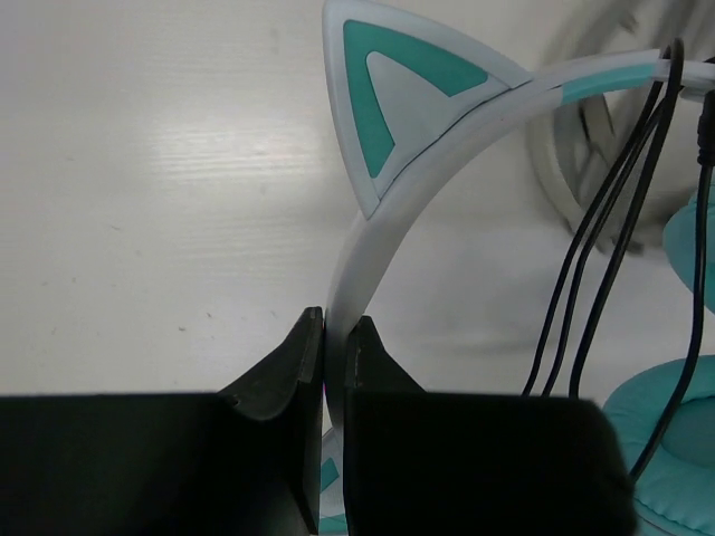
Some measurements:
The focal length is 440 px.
Query: I'd like to know which is nearer the camera: the pale headband at <380, 241> or pixel <19, 455>.
Result: pixel <19, 455>
Query: Of the two, pixel <355, 325> and pixel <180, 92>, which one is farther back?
Result: pixel <180, 92>
Query: Of pixel <436, 371> and pixel <316, 144>, which sits deeper in the scene?
Result: pixel <436, 371>
